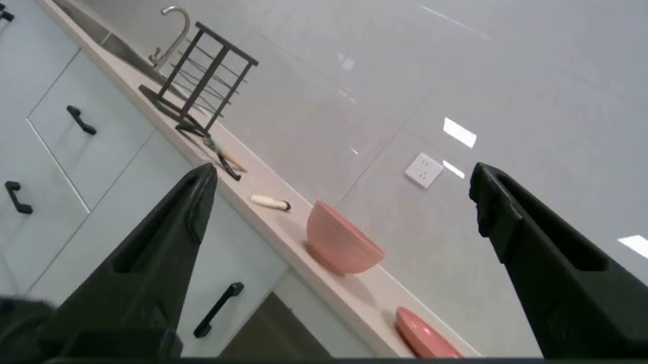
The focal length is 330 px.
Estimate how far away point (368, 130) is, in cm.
111.3
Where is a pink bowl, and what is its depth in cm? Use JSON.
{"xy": [342, 249], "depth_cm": 48.7}
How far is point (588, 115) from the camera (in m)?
0.86
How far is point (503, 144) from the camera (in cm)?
93.5
